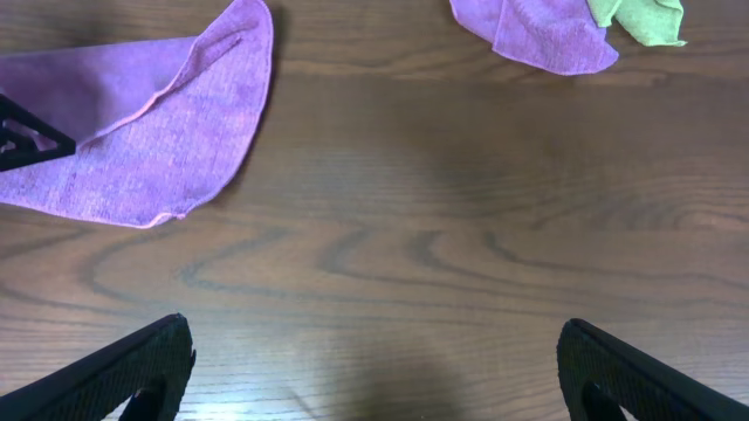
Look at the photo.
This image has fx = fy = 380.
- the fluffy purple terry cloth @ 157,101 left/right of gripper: left
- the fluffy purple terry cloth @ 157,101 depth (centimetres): 41
